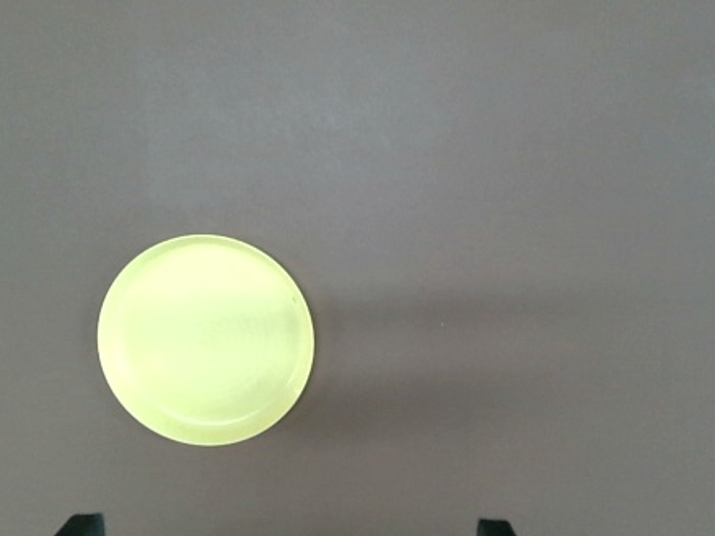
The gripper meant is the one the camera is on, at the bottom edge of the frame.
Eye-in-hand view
> remaining TCP advance to the yellow plate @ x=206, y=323? A rough figure will do.
Something like 0.39 m.
> Is the tool tip left of the yellow plate? Answer yes or no.
No.
